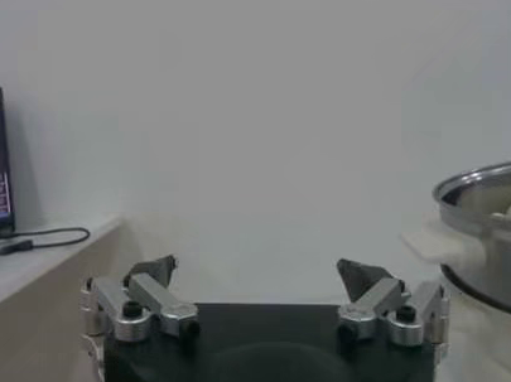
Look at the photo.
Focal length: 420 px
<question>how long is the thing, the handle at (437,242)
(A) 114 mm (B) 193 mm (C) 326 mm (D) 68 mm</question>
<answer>(D)</answer>
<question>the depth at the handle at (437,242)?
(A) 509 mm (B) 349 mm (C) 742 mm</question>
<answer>(B)</answer>
